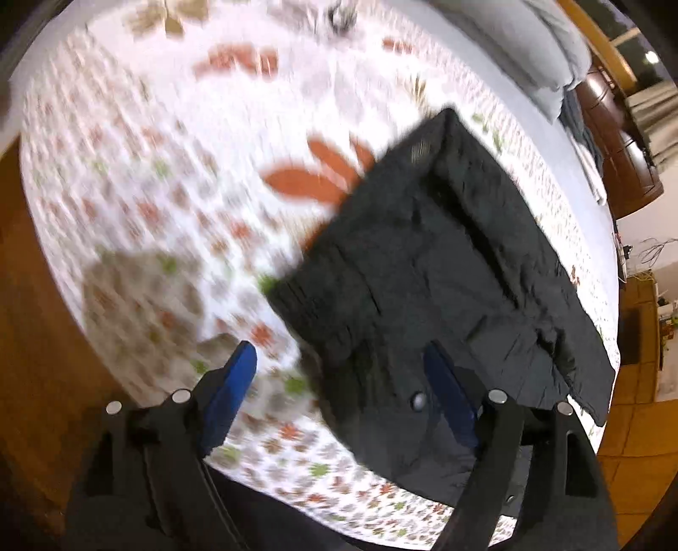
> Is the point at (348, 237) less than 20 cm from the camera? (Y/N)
Y
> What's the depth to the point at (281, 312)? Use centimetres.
14.1 cm
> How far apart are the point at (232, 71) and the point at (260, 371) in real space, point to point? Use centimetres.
23.5 cm
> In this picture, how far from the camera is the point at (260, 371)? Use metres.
0.136 m
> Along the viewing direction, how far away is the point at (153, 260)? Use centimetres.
12.0 cm
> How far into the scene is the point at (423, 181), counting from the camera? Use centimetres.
21.6 cm
